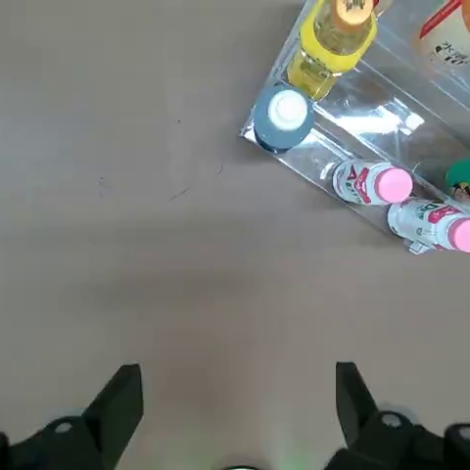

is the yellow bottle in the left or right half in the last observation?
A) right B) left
A)
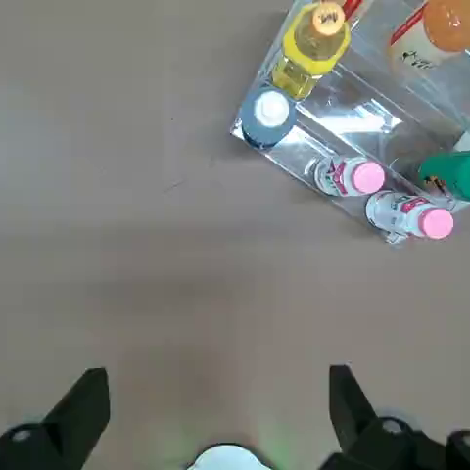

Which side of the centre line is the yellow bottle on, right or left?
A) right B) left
A)
